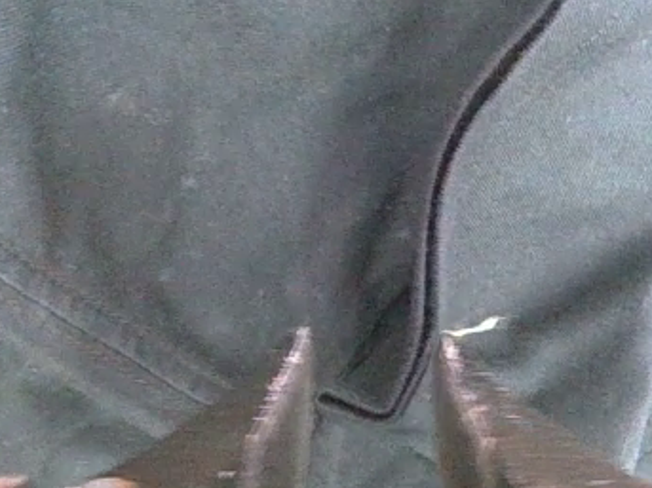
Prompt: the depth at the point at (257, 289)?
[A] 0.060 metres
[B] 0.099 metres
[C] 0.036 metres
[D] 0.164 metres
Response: [D] 0.164 metres

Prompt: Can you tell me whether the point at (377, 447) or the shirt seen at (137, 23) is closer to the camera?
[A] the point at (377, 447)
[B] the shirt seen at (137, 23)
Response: [B] the shirt seen at (137, 23)

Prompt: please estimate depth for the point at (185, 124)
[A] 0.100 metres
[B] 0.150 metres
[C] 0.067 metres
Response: [B] 0.150 metres

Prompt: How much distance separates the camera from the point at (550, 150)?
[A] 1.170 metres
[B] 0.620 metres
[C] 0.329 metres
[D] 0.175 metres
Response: [D] 0.175 metres

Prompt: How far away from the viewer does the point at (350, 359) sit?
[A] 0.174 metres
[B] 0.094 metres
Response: [A] 0.174 metres

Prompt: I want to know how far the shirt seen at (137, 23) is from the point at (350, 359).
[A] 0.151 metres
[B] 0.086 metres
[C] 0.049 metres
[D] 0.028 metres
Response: [B] 0.086 metres

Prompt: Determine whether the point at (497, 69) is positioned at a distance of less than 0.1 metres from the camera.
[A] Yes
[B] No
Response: [B] No

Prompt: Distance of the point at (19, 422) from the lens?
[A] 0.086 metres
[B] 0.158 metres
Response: [B] 0.158 metres

